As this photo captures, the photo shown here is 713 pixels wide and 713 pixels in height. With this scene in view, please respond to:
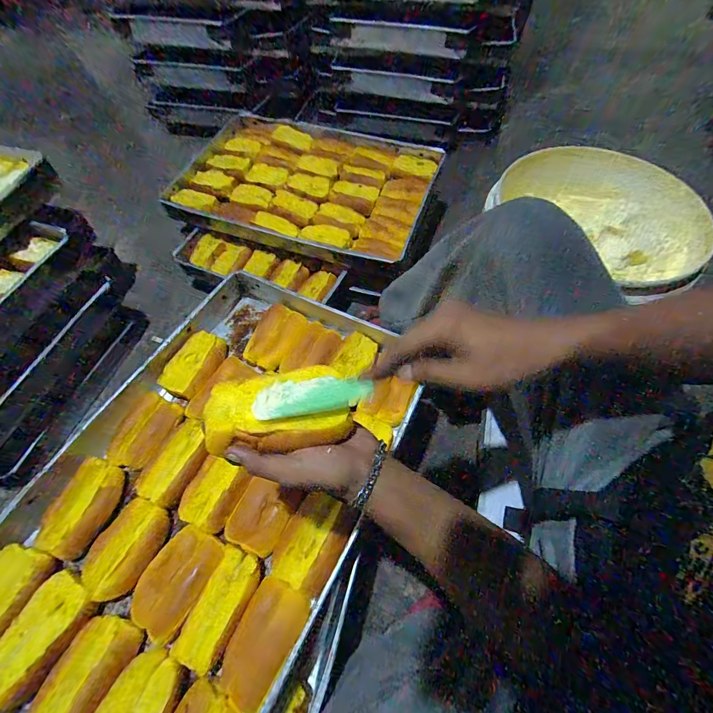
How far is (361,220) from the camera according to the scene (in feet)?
2.797

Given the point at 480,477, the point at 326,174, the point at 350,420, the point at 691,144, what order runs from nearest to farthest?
the point at 350,420 → the point at 480,477 → the point at 691,144 → the point at 326,174

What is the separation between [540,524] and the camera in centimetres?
38.5

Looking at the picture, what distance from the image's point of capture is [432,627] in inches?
13.00

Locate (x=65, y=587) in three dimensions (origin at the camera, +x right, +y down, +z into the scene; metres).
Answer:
(-0.362, 0.288, 0.445)

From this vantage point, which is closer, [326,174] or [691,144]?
[691,144]

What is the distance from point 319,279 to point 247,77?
84.7 cm

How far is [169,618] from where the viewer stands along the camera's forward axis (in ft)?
1.442

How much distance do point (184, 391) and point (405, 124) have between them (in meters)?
1.162

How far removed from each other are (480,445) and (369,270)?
1.674ft

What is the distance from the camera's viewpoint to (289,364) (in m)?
0.589

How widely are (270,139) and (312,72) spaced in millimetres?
309

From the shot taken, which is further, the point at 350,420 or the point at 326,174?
the point at 326,174

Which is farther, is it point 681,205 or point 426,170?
point 426,170

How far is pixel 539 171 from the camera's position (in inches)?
26.01

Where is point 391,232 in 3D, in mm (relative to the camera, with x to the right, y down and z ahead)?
(83, -293, 843)

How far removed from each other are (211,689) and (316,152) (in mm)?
1107

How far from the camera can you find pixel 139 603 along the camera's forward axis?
0.442 meters

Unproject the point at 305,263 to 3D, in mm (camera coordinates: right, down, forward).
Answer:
(-124, -227, 875)

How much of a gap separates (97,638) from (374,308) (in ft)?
2.376

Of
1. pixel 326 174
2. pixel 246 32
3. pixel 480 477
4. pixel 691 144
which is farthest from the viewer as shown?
pixel 246 32

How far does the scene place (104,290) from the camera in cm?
79.2

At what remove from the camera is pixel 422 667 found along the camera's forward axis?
300mm
